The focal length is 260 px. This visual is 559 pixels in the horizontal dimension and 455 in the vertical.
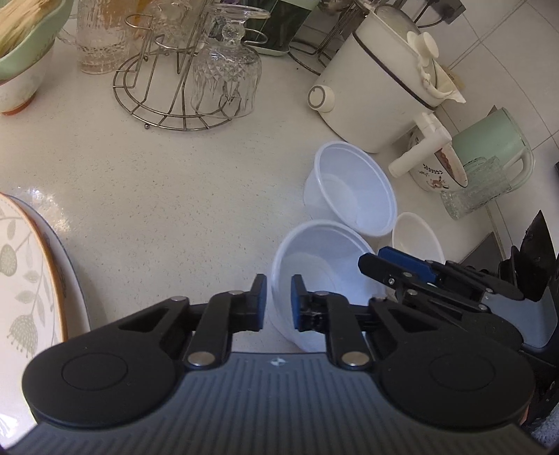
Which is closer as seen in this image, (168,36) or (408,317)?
(408,317)

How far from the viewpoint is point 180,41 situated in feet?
0.789

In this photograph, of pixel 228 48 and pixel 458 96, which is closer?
pixel 228 48

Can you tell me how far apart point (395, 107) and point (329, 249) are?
8.28 inches

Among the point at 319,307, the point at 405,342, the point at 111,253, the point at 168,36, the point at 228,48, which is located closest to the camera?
the point at 405,342

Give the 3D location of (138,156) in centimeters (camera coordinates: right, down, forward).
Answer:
(-13.1, -6.0, 21.2)

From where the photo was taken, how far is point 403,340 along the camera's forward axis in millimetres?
65

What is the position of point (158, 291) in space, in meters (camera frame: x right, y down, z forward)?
(-0.092, 0.052, 0.177)

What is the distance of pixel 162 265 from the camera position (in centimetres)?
18.7

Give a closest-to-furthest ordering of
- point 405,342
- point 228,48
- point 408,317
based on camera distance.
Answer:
1. point 405,342
2. point 408,317
3. point 228,48

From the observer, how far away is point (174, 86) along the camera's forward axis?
0.863 ft

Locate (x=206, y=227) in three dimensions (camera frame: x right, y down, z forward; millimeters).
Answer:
(-63, 5, 218)

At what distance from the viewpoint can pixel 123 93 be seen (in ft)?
0.748

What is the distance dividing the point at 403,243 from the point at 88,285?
0.344 meters

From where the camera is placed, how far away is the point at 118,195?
0.621 ft

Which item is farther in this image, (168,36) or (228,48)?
(168,36)

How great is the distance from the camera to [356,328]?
74 mm

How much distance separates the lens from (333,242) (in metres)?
0.233

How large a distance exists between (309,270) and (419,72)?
0.859 feet

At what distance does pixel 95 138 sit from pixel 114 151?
0.093ft

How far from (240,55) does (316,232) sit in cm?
17.2

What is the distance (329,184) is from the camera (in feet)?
1.007

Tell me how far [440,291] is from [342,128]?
0.274m
